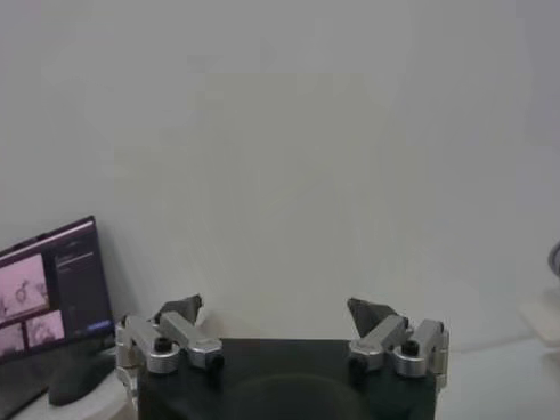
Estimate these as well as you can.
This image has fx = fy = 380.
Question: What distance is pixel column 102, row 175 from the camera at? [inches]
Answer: 30.1 in

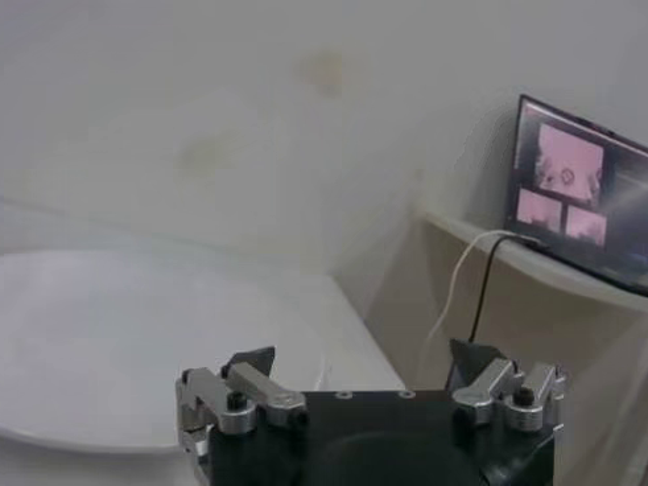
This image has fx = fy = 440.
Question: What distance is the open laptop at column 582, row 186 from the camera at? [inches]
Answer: 30.9 in

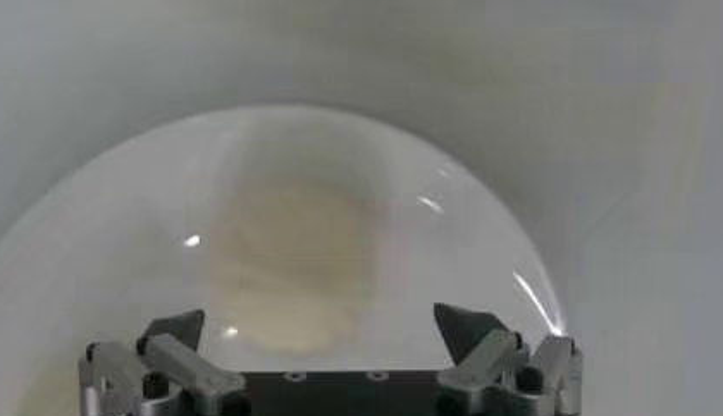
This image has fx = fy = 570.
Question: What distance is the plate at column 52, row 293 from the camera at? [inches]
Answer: 9.2 in

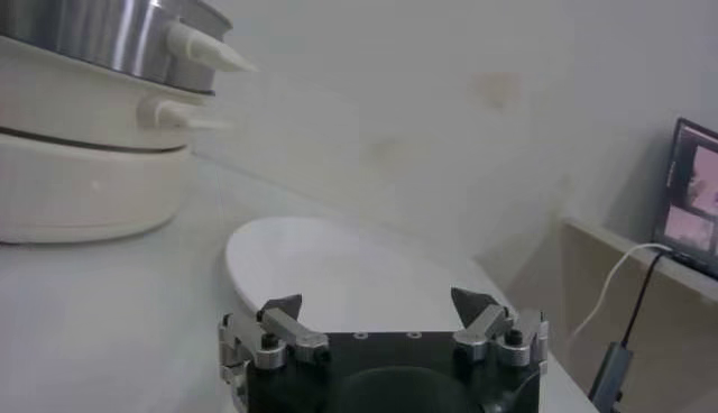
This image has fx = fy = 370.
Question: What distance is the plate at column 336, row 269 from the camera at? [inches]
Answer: 17.6 in

